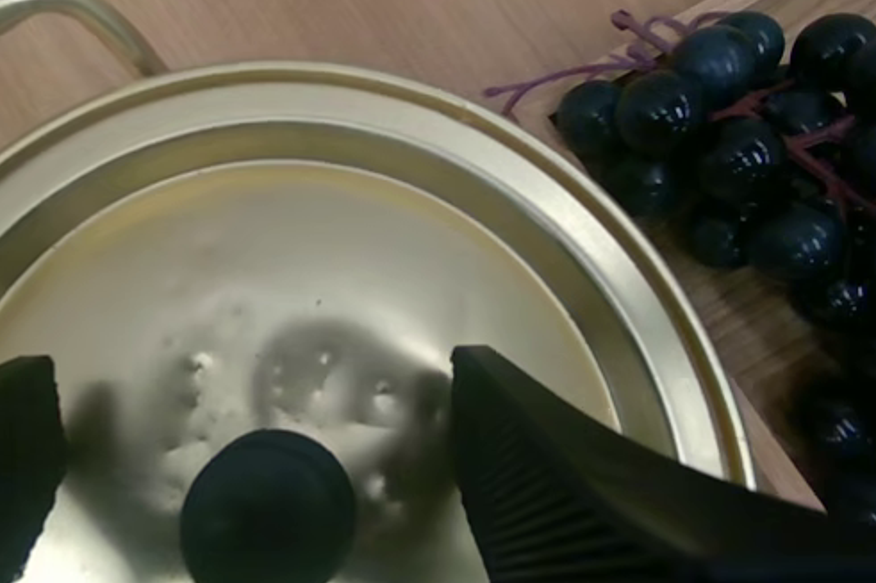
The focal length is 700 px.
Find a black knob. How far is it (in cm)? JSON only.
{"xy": [268, 521], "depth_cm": 9.6}
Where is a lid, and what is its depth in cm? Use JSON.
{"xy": [291, 257], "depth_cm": 13.7}
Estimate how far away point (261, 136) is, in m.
0.14
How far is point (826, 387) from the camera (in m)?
0.18
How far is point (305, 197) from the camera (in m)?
0.14
